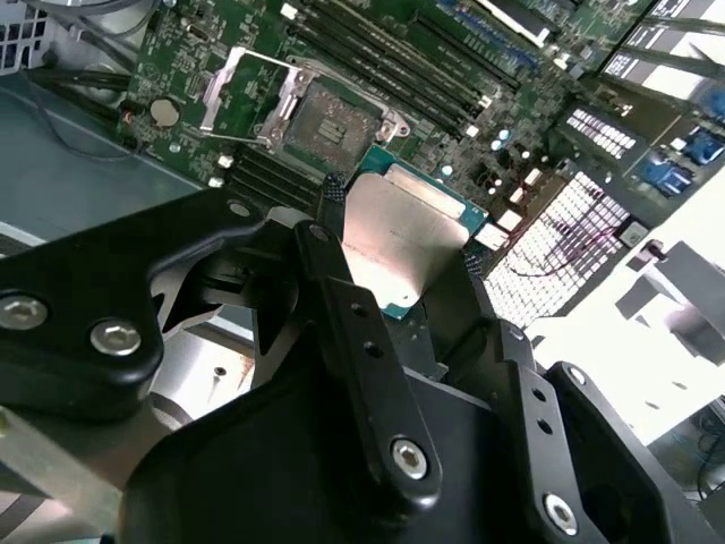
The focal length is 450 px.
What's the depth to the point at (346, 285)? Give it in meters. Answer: That's 0.092 m.
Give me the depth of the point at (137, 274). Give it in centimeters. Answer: Depth: 7.5 cm.
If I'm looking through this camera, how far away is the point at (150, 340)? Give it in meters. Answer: 0.066 m, roughly.
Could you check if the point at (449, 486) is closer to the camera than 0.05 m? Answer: nope
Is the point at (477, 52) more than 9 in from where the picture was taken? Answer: yep
